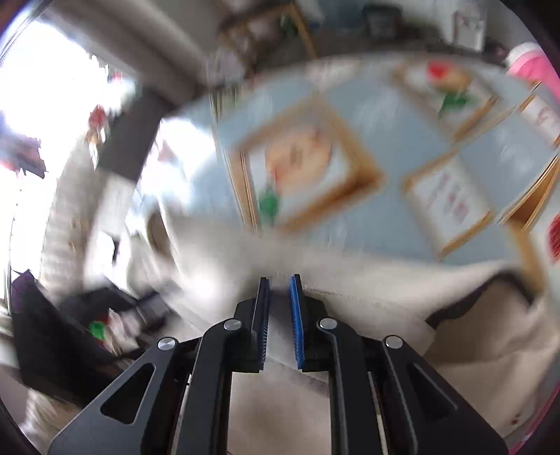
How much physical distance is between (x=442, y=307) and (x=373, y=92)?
0.212 meters

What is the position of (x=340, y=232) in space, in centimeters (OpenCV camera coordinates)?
(4.9, 0.1, 16.3)

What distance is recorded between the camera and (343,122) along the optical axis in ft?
0.605

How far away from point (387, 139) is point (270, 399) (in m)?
0.242

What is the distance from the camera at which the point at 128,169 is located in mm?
1121

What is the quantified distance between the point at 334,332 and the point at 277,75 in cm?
30.9

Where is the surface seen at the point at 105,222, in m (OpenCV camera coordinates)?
(-1.519, -0.081, 1.451)

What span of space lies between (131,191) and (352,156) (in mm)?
1637

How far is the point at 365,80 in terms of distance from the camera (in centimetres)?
18.4

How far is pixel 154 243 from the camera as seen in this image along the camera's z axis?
239 millimetres

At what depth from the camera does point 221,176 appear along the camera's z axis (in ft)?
0.767

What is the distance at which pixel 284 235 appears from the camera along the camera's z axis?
182 mm

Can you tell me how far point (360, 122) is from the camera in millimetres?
176

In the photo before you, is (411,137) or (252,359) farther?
(411,137)

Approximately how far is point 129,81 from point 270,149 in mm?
1355

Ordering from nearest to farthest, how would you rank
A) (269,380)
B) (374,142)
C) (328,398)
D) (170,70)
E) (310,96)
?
(328,398)
(269,380)
(374,142)
(310,96)
(170,70)

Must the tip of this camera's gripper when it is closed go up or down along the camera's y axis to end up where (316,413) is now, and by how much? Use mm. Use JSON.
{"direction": "down", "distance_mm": 102}

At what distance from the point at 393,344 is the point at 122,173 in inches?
60.78

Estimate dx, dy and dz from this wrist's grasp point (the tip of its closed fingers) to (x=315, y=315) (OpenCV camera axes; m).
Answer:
(0.016, 0.000, -0.041)

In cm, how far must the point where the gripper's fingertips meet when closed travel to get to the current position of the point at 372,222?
8.7

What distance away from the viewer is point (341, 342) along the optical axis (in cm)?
6.5

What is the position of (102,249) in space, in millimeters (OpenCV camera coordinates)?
(-1402, 136, 1296)

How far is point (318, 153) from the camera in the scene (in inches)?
7.39

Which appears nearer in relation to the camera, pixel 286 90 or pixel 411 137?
pixel 411 137

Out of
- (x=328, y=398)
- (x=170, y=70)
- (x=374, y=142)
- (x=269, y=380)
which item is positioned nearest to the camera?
(x=328, y=398)

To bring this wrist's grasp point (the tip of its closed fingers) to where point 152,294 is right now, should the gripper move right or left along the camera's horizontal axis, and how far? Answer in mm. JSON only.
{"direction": "left", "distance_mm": 108}

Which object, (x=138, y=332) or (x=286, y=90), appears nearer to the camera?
(x=138, y=332)
